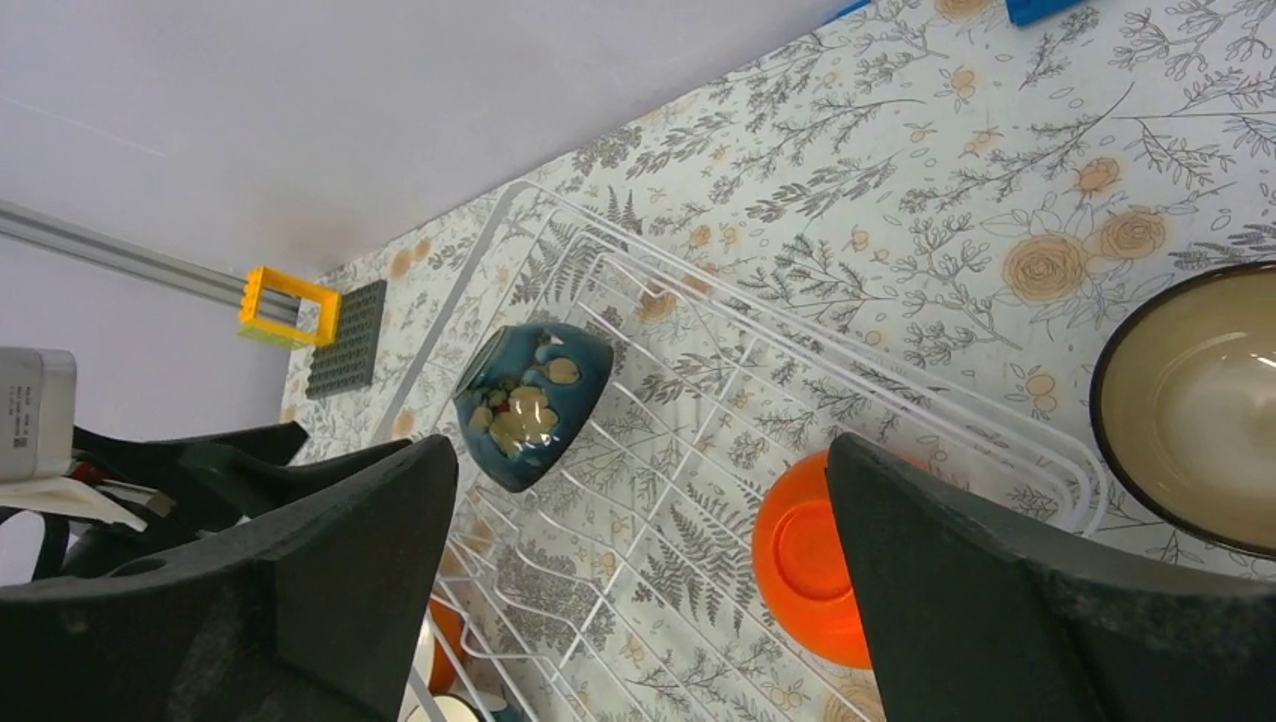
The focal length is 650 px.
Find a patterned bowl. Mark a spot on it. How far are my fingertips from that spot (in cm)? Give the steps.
Where the fingertips would meet: at (640, 448), depth ≈ 14.9 cm
Patterned bowl: at (533, 379), depth ≈ 39.3 cm
Forward = object depth − fingertip depth = 39.3 − 14.9 = 24.4 cm
Right of the fingertips ≈ -6.6 cm
Down from the fingertips ≈ -1.1 cm
Straight-line distance = √(forward² + right² + down²) = √(24.4² + (-6.6)² + (-1.1)²) = 25.3 cm
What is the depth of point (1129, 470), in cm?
26.0
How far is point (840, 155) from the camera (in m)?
0.444
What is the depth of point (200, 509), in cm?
25.9
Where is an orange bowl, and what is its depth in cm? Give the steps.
Location: (799, 563)
Edges: (783, 474), (820, 655)
Size in the image = √((820 − 783)² + (655 − 474)²) = 185 px
Actual size ≈ 8.8 cm
Distance = focal length × actual size / size in the image = 650 × 8.8 / 185 = 30.9 cm
